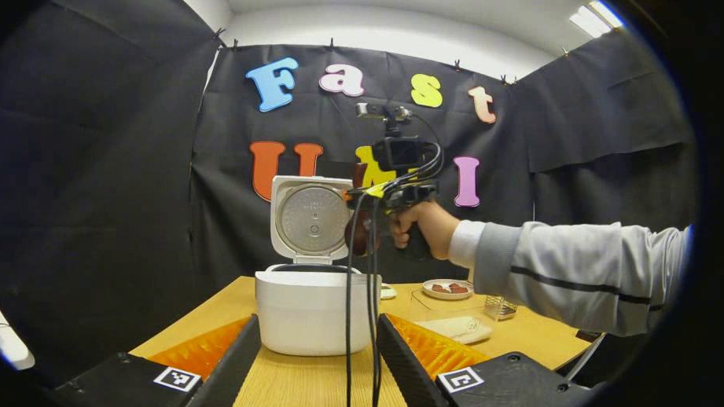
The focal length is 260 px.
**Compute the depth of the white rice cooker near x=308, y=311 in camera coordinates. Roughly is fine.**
351 mm

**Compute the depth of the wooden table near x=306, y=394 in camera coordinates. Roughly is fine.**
247 mm

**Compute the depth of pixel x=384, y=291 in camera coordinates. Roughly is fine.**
773 mm

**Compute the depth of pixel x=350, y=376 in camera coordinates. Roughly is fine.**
307 mm

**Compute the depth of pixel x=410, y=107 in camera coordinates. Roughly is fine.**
1134 mm

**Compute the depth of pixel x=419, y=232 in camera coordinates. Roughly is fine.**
414 mm

